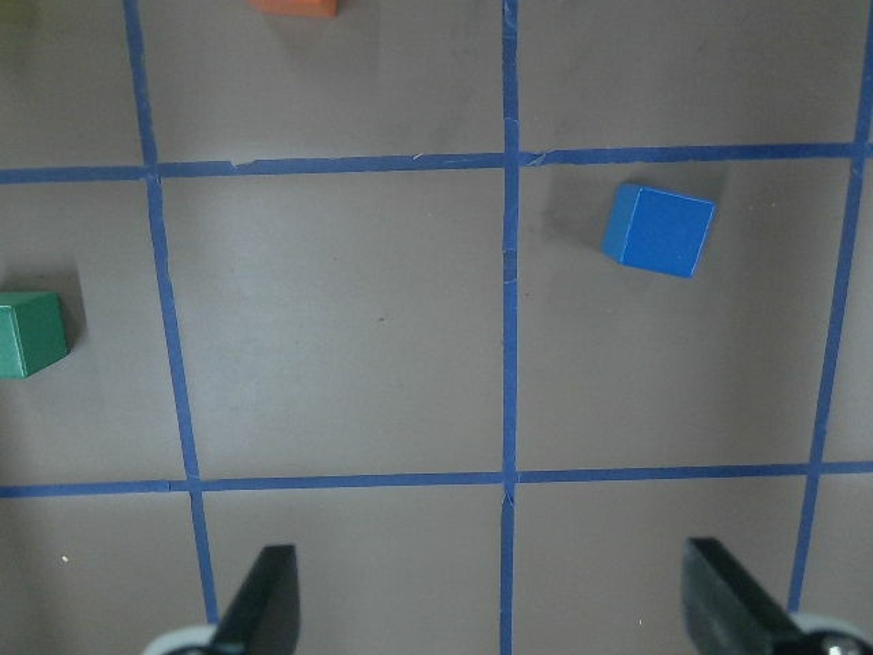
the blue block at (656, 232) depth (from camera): 39.4 centimeters
